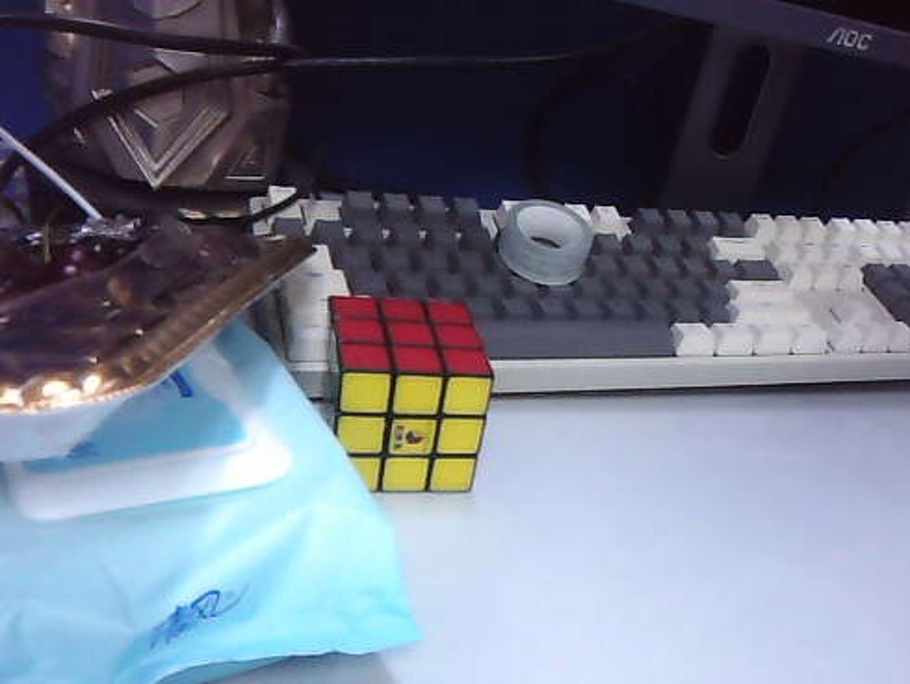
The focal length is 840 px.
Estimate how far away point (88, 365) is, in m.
0.181
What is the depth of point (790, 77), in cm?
51.6
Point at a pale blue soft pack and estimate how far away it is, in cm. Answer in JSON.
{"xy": [82, 614], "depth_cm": 21.2}
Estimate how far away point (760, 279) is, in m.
0.486
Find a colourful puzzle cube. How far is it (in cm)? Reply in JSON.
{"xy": [413, 376], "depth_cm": 29.5}
